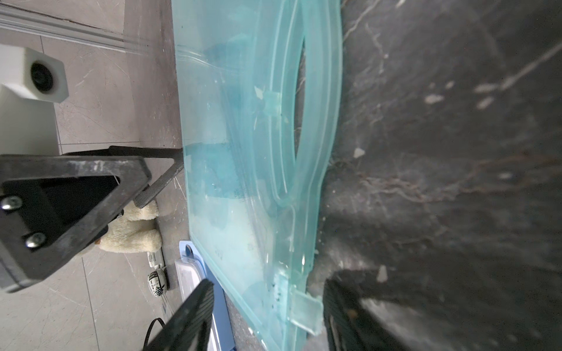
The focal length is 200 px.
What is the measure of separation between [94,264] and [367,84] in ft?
2.556

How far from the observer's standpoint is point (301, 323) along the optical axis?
112 mm

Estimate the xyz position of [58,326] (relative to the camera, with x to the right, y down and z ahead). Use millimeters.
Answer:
(-559, 373, 518)

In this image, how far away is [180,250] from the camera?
0.274 metres

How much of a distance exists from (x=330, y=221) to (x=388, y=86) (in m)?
0.056

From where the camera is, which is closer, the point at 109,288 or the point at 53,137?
the point at 53,137

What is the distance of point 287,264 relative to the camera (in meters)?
0.114

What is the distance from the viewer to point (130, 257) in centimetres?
61.4

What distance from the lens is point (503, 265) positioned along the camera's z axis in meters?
0.053

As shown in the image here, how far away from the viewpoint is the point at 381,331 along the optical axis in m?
0.082

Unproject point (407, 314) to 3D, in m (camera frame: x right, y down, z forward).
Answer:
(0.051, 0.048, 0.073)

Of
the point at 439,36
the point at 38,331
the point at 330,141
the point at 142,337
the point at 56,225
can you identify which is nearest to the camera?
the point at 439,36

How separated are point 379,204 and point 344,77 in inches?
1.90

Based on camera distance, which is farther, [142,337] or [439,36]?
[142,337]

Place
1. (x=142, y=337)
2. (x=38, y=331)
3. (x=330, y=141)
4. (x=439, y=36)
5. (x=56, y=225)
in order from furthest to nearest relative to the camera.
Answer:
(x=142, y=337) > (x=38, y=331) > (x=56, y=225) > (x=330, y=141) > (x=439, y=36)

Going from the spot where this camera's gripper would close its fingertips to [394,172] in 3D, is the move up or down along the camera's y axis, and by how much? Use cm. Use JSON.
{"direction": "up", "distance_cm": 5.2}

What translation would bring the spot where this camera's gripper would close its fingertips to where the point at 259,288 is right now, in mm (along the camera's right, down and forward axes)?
(-9, 26, 47)

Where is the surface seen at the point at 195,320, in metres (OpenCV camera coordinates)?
(-0.028, 0.050, 0.073)

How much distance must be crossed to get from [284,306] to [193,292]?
62mm

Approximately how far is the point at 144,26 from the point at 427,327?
0.460 metres

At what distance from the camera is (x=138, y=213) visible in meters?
0.455

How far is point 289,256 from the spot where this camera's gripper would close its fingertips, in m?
0.021

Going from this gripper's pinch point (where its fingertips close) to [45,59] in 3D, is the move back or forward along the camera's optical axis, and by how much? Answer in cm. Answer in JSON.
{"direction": "forward", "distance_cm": 4.4}

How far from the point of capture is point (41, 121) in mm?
139

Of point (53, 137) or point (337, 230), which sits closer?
point (337, 230)

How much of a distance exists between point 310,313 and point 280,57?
0.411 feet

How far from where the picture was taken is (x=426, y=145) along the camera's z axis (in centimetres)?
6.2
